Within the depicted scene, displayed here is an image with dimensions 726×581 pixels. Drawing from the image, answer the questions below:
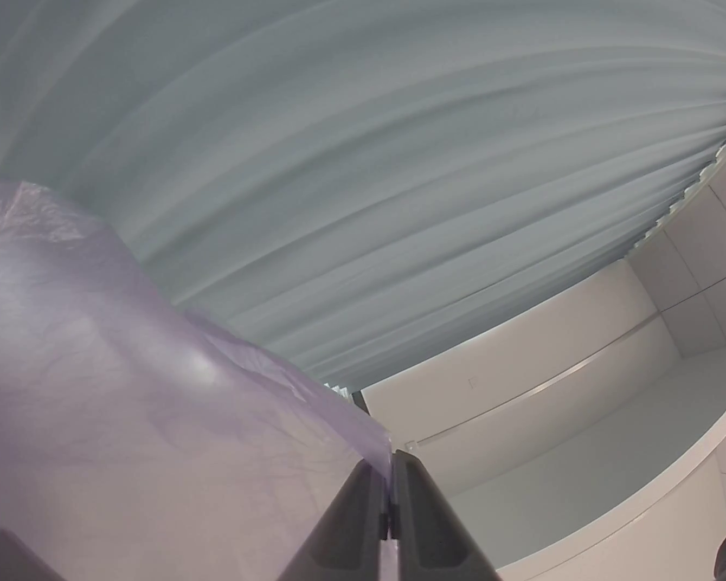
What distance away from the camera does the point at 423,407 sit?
84.26 inches

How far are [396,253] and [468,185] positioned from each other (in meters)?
0.25

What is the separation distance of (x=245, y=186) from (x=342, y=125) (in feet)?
0.63

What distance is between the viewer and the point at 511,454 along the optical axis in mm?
1875

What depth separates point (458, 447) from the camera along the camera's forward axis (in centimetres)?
199.8

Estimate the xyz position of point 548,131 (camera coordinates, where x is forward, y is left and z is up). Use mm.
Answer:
(475, -380, 341)

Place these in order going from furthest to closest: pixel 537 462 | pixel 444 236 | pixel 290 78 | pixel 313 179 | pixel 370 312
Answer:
pixel 537 462, pixel 370 312, pixel 444 236, pixel 313 179, pixel 290 78

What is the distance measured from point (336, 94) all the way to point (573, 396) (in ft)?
8.50

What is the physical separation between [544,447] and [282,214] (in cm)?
251.6

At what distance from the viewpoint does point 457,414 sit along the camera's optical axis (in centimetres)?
206.8

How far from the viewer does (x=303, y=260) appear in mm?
631

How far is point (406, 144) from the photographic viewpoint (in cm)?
47.6

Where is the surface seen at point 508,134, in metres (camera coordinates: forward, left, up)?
(0.470, -0.276, 0.311)

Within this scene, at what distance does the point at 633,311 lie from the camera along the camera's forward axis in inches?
73.35

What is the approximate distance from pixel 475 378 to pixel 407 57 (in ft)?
7.32

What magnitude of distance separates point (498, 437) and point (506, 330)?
0.89 meters

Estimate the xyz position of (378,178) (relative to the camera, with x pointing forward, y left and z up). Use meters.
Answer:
(0.508, -0.028, 0.209)

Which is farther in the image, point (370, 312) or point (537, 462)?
point (537, 462)

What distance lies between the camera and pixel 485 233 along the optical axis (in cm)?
78.7

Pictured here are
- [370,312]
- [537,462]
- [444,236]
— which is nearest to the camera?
[444,236]

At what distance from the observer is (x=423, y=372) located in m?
2.21

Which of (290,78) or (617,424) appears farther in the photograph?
(617,424)
